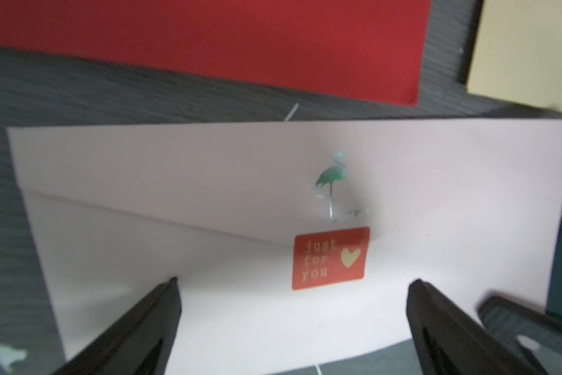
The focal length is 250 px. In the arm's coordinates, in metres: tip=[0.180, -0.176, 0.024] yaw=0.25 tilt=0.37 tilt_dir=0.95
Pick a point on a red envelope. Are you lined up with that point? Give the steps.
Red envelope: pixel (305, 17)
Going straight down, the gripper lands at: (279, 276)
Error right in the picture ≈ 0.010 m
Error up in the picture ≈ 0.096 m
Picture right, in the arm's axes = (cos(yaw), sin(yaw)) = (cos(0.25), sin(0.25)) = (0.969, 0.247)
Picture up, in the arm's axes = (-sin(yaw), cos(yaw)) = (-0.247, 0.969)
Move = error right × picture right + error up × picture up = 0.010 × (0.969, 0.247) + 0.096 × (-0.247, 0.969) = (-0.014, 0.095) m
Goal = tip + move = (0.180, -0.176) + (-0.014, 0.095) = (0.166, -0.081) m
Length of the move = √((-0.014)² + 0.095²) = 0.096 m
Lined up (within 0.02 m)? 0.096 ≥ 0.02, so no
